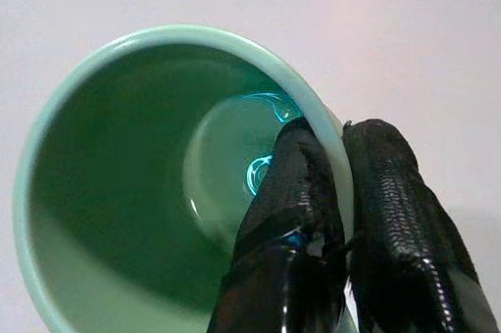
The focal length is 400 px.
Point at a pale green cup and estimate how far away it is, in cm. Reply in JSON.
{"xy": [130, 272], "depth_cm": 11.2}
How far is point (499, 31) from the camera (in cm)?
36.9
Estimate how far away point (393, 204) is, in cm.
6.4
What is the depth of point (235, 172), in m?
0.148
